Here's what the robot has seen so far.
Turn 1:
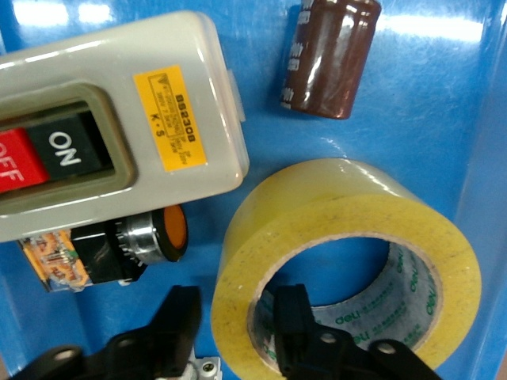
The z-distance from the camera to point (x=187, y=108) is 3.7 inches.
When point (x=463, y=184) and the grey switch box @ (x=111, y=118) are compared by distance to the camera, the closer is the grey switch box @ (x=111, y=118).
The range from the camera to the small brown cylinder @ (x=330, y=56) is 4.3 inches.
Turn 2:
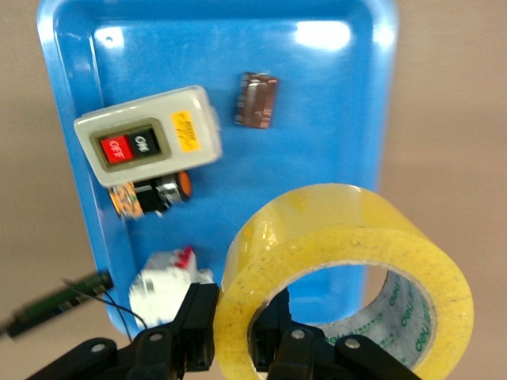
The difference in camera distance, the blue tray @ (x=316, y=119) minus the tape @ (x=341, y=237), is 6.7 inches.
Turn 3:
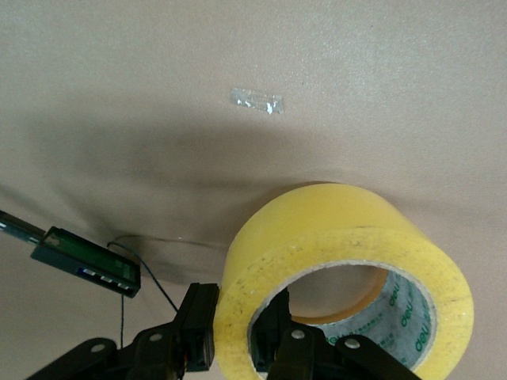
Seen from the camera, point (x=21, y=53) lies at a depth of 6.4 inches.
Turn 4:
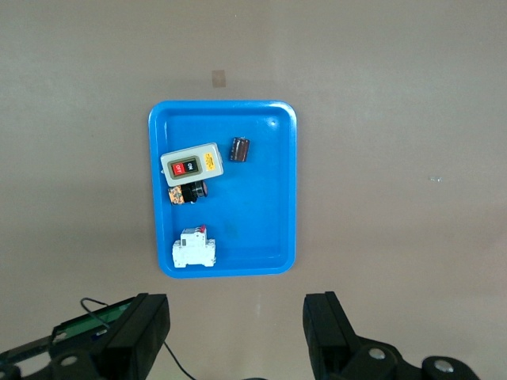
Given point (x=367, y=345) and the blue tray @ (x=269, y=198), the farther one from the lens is the blue tray @ (x=269, y=198).
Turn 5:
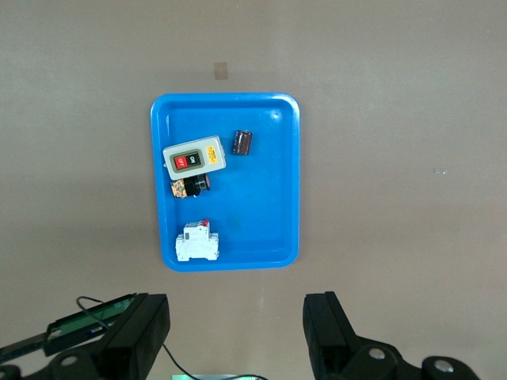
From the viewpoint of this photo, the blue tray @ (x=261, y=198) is 23.8 inches away.
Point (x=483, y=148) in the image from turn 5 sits 24.2 inches from the camera.
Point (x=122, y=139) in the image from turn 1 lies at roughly 3.7 inches from the camera.
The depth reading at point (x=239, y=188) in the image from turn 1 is 6.1 inches.
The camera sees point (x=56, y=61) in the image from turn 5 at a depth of 20.8 inches.
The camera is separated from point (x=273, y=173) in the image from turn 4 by 23.6 inches.
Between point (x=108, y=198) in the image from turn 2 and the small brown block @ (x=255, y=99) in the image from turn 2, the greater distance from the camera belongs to point (x=108, y=198) in the image from turn 2.
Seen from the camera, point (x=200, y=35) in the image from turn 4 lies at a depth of 21.3 inches.
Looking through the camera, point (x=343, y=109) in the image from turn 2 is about 10.7 inches away.
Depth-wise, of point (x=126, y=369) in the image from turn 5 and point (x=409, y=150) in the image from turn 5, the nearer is point (x=126, y=369) in the image from turn 5.
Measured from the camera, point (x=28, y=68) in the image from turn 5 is 20.8 inches away.
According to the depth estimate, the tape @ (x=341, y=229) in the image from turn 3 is 4.4 inches from the camera.
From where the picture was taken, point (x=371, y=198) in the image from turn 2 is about 5.3 inches away.
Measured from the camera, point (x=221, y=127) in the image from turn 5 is 22.5 inches away.
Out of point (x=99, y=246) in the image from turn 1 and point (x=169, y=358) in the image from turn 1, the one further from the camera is point (x=99, y=246) in the image from turn 1.
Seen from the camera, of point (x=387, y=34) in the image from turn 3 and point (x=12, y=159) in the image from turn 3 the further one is point (x=12, y=159) in the image from turn 3.
